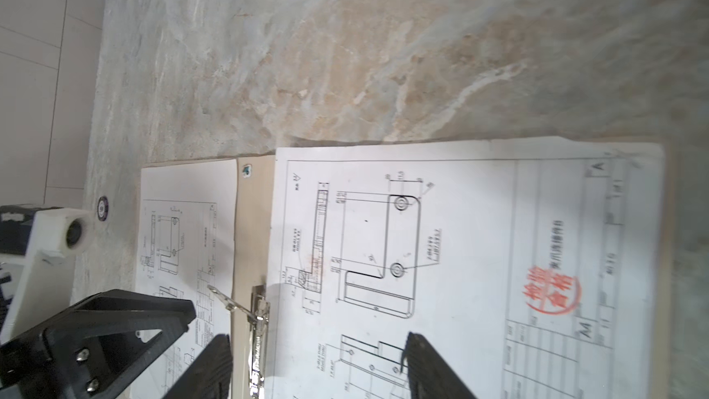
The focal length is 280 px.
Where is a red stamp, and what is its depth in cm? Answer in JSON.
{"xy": [550, 287], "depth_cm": 13.9}
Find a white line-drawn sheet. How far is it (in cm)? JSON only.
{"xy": [490, 246], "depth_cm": 15.4}
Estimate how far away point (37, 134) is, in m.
0.538
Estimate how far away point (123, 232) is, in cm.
43.2
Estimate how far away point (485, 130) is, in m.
0.159
